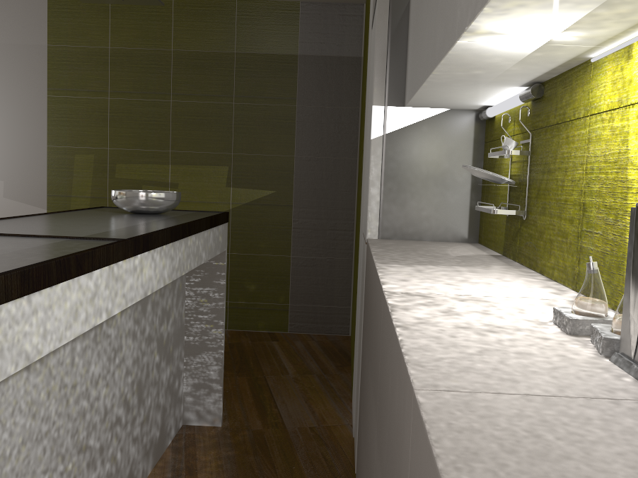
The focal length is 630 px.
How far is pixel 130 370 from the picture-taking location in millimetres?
2472

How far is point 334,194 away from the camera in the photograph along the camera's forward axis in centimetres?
523

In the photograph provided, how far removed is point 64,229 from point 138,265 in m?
0.34

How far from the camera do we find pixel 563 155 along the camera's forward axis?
63.0 inches

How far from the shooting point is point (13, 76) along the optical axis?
5262 millimetres

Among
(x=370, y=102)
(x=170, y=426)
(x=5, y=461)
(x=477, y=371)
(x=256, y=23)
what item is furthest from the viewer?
(x=256, y=23)

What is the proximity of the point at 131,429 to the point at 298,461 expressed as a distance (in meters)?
0.84

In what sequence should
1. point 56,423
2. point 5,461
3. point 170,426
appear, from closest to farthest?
point 5,461, point 56,423, point 170,426

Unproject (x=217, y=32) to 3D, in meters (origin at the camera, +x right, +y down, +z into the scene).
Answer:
(-0.83, -1.69, 5.15)

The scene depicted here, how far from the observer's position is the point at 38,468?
1.75 metres

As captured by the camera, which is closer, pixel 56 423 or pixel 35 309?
pixel 35 309

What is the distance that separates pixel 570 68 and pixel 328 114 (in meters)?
3.70

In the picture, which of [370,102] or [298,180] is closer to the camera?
[370,102]

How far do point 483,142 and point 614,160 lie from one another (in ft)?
4.21

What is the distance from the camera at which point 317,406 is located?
3.67 meters

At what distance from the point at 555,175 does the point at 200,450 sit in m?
2.18

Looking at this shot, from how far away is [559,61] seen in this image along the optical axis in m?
1.49

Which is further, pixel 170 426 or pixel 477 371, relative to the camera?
pixel 170 426

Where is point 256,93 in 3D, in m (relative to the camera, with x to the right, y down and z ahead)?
(-0.52, -1.20, 5.18)

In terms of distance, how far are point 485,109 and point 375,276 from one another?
1.01 m

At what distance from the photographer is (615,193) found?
1276mm

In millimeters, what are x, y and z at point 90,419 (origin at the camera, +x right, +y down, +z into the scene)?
(-755, 597, 2097)

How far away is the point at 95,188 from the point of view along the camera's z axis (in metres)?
5.32
